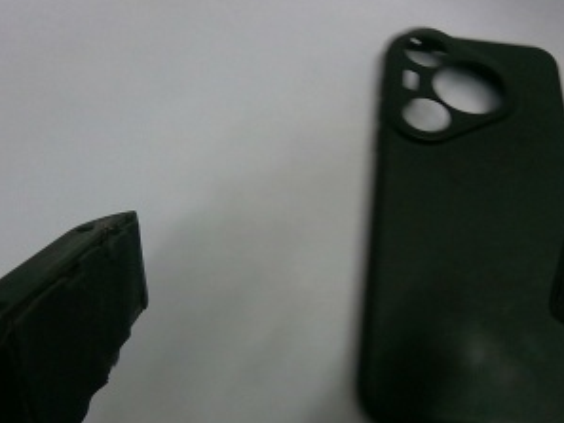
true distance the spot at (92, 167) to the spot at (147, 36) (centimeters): 7.4
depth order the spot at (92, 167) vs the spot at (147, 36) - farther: spot at (147, 36)
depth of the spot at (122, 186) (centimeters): 16.4
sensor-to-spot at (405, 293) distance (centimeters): 13.3
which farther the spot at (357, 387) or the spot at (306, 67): spot at (306, 67)
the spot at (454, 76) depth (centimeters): 17.4
